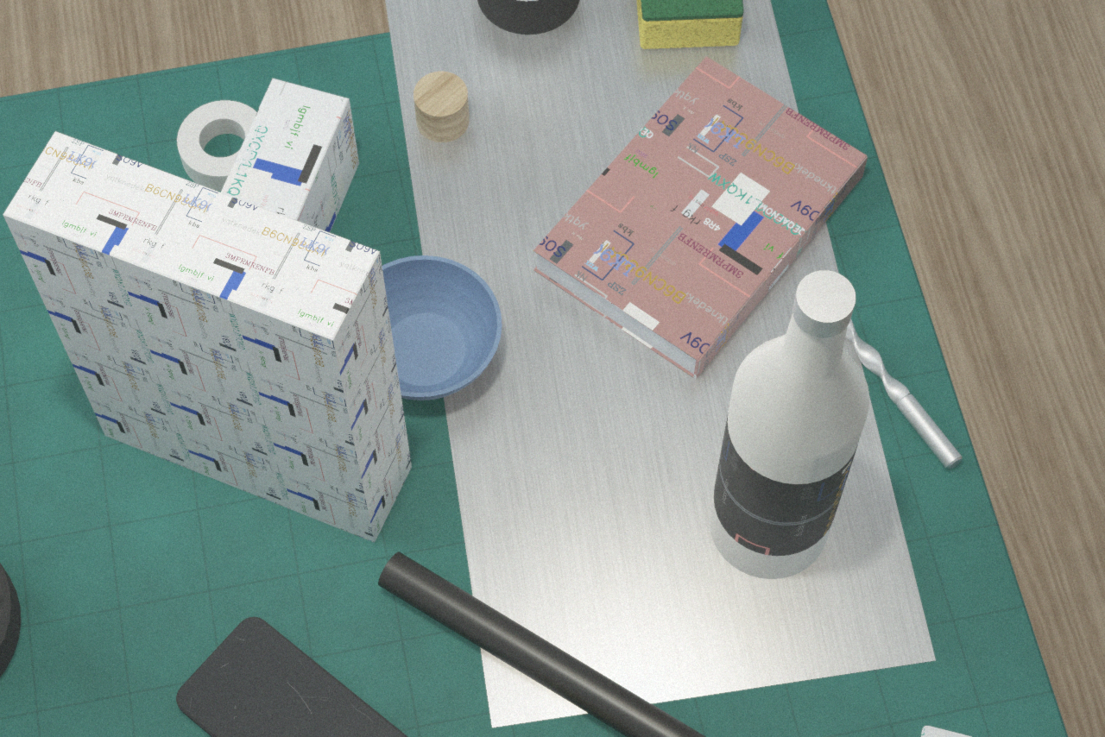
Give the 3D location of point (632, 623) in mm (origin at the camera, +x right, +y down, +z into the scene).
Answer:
(50, 158, 1274)

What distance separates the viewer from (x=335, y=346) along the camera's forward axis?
1057 mm

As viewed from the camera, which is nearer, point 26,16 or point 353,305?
point 353,305

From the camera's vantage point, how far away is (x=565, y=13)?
1469 mm

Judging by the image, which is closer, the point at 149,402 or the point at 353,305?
the point at 353,305

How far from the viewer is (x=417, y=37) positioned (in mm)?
1472

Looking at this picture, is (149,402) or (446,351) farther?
(446,351)

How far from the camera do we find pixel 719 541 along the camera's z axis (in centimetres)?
128.3

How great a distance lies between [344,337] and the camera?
1066mm

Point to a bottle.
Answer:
(791,437)

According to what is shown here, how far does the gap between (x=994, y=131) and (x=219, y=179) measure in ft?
4.533

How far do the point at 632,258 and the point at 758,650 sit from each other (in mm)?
274

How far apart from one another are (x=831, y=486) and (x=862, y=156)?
311mm

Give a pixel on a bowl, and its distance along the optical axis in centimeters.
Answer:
(439, 324), 136.3 centimeters

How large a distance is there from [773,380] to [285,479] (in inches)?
13.07

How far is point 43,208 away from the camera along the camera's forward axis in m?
1.083

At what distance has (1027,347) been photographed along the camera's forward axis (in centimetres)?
240.0

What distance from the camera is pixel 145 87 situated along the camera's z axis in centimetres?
145.3

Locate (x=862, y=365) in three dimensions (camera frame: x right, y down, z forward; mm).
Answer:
(205, -2, 1355)
